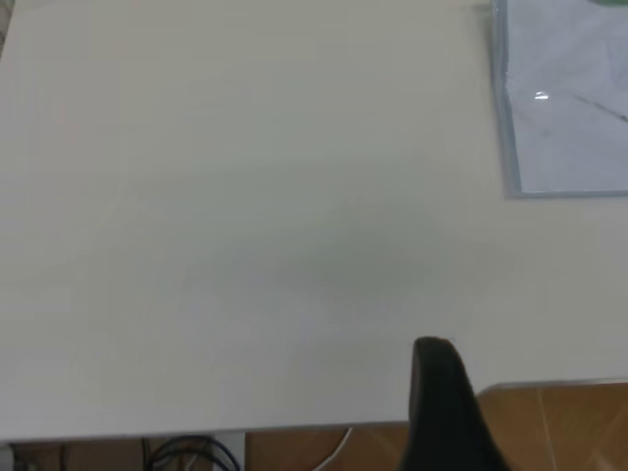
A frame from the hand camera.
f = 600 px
1. Estimate the camera's range to the spot at (154, 228).
~523mm
2. Is it the spot at (302, 455) or the spot at (359, 403) that's farther from the camera?
the spot at (302, 455)
3. what depth is the spot at (491, 31) at
~612mm
4. In this image, which is closer: the spot at (244, 269) or the spot at (342, 41)?
the spot at (244, 269)
5. What's the depth of the spot at (121, 145) in this frame?
~560mm
